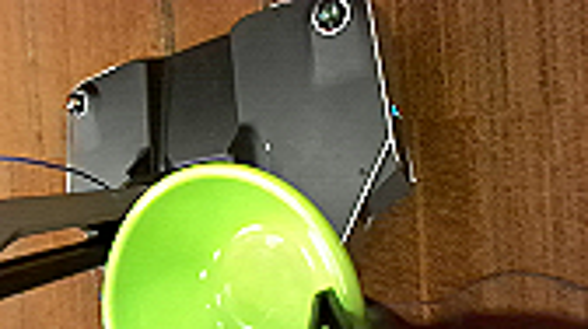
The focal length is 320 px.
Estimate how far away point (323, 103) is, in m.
0.46
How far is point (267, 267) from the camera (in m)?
0.17
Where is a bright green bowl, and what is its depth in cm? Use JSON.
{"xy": [229, 250], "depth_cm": 16.6}
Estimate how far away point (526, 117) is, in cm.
62.6
